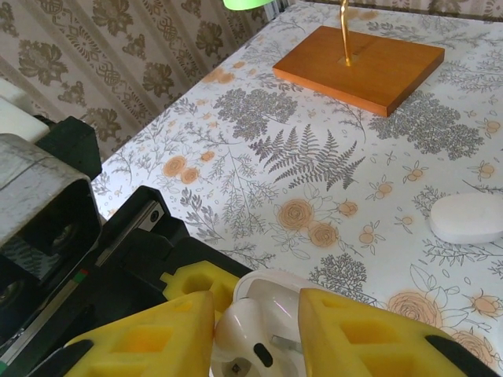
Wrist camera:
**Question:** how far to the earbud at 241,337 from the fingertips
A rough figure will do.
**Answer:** 0.01 m

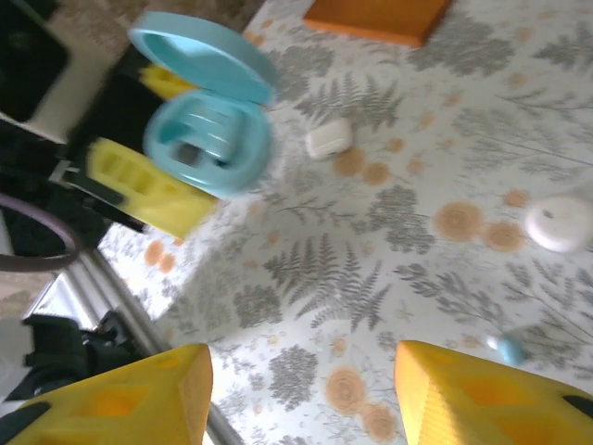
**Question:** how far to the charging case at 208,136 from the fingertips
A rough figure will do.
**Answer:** 0.09 m

